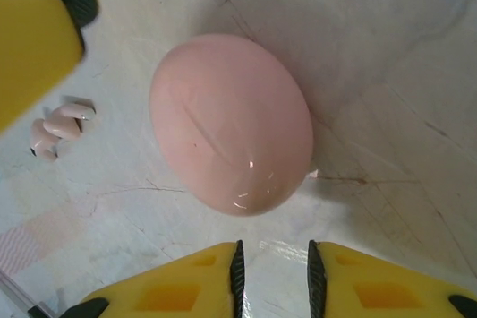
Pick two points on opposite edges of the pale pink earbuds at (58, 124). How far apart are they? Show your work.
True size ≈ 1.7 cm
Endpoints: (48, 113), (72, 139)
Size in the image = √((72 - 48)² + (139 - 113)²) = 35 px
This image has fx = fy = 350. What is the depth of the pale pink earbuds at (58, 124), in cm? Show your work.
Depth = focal length × true size / size in the image = 350 × 1.7 / 35 = 17.0 cm
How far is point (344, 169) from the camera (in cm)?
9.1
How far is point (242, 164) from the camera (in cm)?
8.3
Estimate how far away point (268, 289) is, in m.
0.131
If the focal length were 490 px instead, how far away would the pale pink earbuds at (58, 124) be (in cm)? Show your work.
Depth = focal length × true size / size in the image = 490 × 1.7 / 35 = 23.8 cm
